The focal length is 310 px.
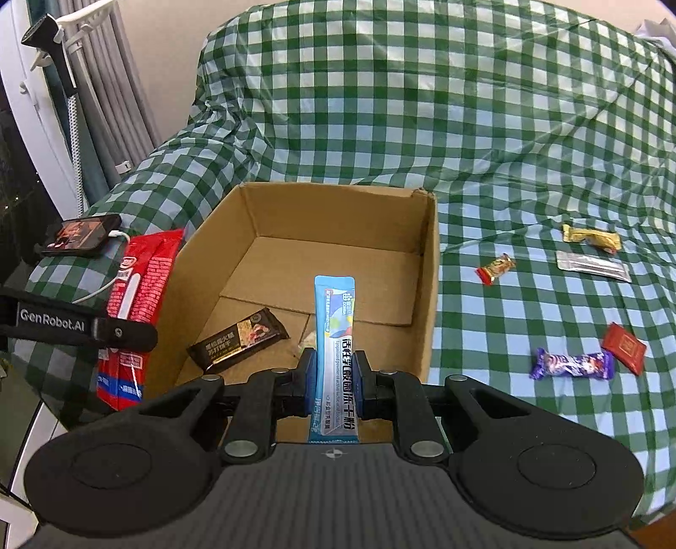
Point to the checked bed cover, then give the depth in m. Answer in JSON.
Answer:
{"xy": [486, 127], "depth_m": 0.515}

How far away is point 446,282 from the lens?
439 mm

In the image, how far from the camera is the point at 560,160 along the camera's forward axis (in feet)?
1.613

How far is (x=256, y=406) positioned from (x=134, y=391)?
0.157 m

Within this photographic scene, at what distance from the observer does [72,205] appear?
32.46 inches

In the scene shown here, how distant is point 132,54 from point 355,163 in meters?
0.892

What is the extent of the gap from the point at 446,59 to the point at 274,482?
0.672 m

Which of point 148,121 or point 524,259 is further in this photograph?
point 148,121

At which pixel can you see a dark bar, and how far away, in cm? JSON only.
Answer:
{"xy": [238, 339], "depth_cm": 35.4}

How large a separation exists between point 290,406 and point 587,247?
59.1cm

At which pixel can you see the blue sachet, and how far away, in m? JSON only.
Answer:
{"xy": [335, 333], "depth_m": 0.135}

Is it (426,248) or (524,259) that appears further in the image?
(524,259)

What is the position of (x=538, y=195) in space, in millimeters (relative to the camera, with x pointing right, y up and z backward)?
(399, 169, -509)

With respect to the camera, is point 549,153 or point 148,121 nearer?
point 549,153

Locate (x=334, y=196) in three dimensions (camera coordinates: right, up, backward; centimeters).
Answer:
(0.0, 11.6, -41.6)

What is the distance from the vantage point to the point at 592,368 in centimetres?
27.9

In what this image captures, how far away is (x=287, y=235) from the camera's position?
490 millimetres

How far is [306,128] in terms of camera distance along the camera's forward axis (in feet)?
2.021

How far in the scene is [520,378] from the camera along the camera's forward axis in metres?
0.316

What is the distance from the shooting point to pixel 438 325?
1.279 ft
